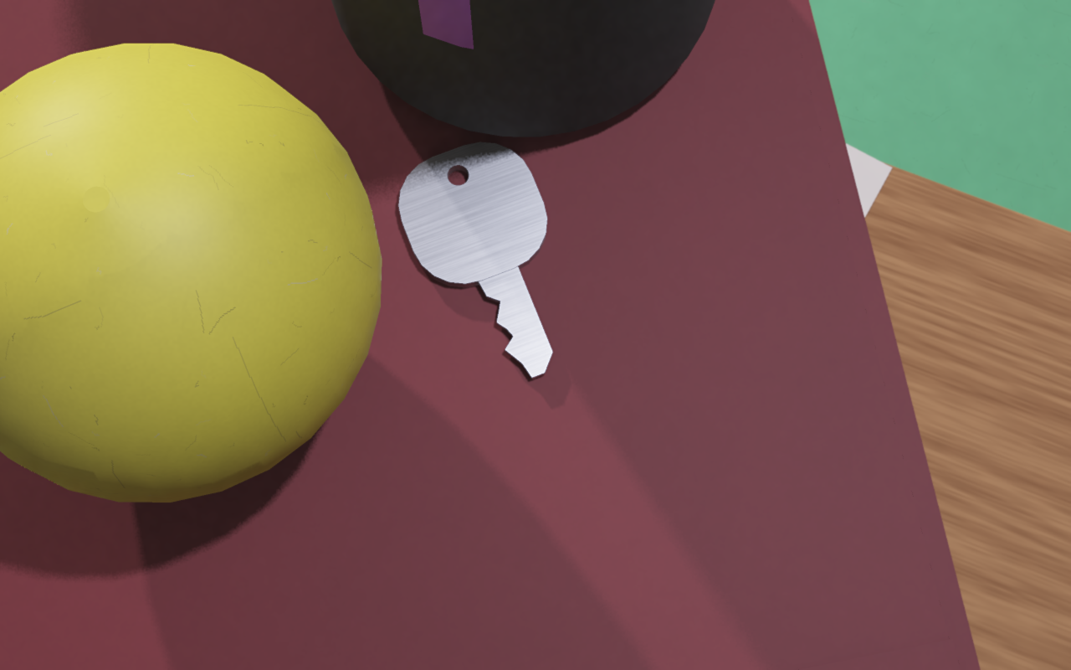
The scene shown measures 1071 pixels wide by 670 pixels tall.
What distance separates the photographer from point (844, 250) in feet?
1.022

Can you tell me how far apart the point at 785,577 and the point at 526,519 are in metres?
0.046

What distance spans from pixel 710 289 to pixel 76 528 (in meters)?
0.121

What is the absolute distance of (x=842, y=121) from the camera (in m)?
1.754

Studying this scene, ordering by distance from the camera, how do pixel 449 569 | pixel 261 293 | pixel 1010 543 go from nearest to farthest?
pixel 261 293 < pixel 449 569 < pixel 1010 543

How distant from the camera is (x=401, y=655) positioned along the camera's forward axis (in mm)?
293

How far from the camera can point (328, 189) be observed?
255 mm

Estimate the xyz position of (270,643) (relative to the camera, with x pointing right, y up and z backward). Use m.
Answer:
(-0.046, -0.053, -0.294)

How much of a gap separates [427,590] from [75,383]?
0.082 meters

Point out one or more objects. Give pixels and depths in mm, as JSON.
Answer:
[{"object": "key", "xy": [482, 235], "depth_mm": 309}]

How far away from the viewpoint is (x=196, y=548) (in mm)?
298

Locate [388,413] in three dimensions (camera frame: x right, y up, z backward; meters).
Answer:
(-0.026, -0.014, -0.304)

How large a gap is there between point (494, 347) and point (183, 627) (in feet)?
0.241

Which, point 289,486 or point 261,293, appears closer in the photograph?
point 261,293

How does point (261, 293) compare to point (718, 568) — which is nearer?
point (261, 293)

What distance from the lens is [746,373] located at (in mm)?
306

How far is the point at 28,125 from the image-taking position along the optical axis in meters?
0.244

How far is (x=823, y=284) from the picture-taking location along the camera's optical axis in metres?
0.310
